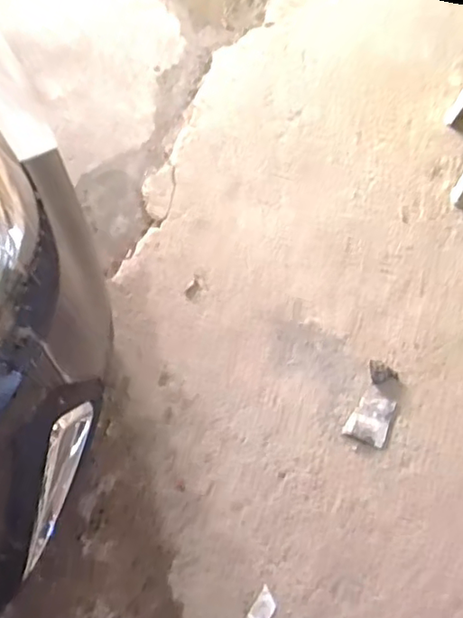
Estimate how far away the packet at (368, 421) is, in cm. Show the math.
Endpoints: (379, 389), (358, 441)
Actual size ≈ 11.9 cm
Apparent size = √((379 − 358)² + (441 − 389)²) = 56 px
Focal length ≈ 610 px
Depth = focal length × actual size / apparent size = 610 × 11.9 / 56 = 129.6 cm
